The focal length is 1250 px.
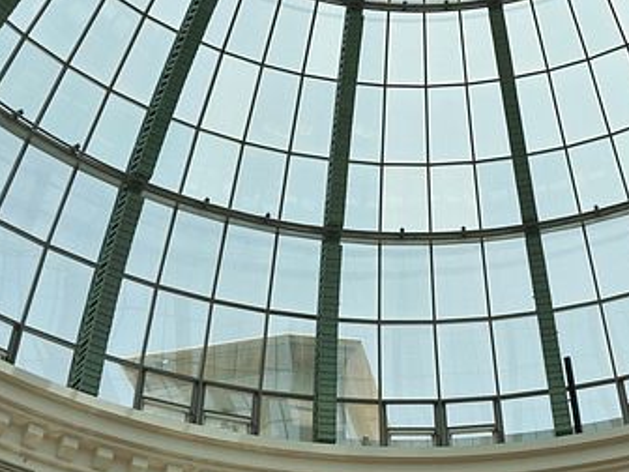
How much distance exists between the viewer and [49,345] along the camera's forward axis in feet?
84.0

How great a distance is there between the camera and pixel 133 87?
26.9m

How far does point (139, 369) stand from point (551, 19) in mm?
11720

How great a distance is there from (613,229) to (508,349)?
360 cm

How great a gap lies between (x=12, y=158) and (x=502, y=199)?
10.8 meters

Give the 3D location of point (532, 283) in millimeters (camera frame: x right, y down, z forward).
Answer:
(4909, 1072, 27844)

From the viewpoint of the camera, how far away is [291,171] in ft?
92.9

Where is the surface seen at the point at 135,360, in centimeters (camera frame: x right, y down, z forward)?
(-361, 251, 2637)

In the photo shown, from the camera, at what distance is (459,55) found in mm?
28251

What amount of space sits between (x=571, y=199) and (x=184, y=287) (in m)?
8.87

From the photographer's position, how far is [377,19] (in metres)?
27.9

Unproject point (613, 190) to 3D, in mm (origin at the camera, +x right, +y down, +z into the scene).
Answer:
(6790, -1029, 27839)

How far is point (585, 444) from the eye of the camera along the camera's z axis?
25.3 meters

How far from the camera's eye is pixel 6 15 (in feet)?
79.4

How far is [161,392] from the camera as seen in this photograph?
26388 millimetres

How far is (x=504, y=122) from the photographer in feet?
93.1

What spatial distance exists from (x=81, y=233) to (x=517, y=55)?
10.3 meters

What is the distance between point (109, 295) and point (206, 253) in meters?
2.65
